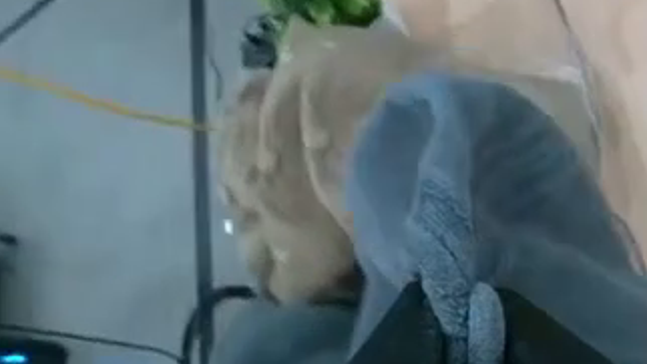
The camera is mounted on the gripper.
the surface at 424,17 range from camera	24.3 inches
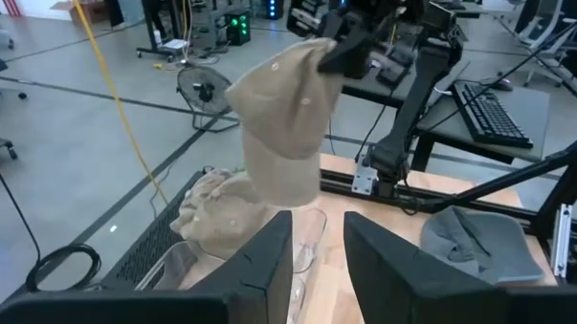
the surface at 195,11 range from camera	195.3 inches
